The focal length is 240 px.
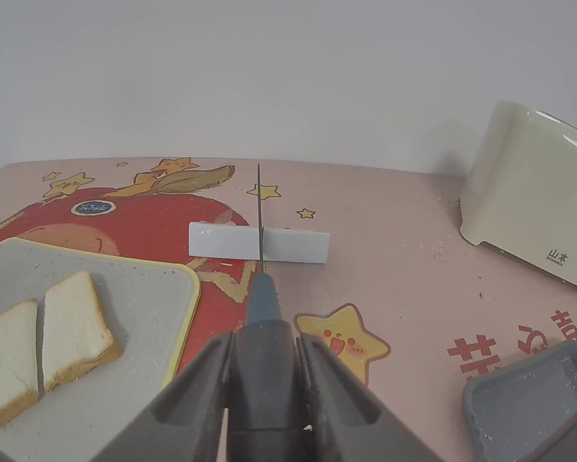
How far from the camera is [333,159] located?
0.365 metres

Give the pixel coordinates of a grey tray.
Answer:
[531,405]

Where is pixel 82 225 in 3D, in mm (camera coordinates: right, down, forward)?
(-209, -2, 193)

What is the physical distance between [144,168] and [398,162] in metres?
0.401

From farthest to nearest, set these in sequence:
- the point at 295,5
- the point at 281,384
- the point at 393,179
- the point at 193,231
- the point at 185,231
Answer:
the point at 393,179, the point at 295,5, the point at 185,231, the point at 193,231, the point at 281,384

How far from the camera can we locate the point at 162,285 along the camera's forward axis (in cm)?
15.3

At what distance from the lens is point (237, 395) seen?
6.7cm

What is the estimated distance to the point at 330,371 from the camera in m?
0.069

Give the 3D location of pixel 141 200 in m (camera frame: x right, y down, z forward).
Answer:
(-0.167, -0.033, 0.240)

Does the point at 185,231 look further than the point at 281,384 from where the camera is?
Yes

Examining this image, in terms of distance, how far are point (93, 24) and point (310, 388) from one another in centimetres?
48.2

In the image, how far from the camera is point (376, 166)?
0.374 meters

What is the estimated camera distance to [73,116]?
284 mm

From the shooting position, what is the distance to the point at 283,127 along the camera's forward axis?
13.09 inches

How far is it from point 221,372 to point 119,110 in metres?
0.406

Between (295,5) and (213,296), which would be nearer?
(213,296)

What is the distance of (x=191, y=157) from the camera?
0.348 metres

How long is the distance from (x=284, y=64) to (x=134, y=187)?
0.258 meters
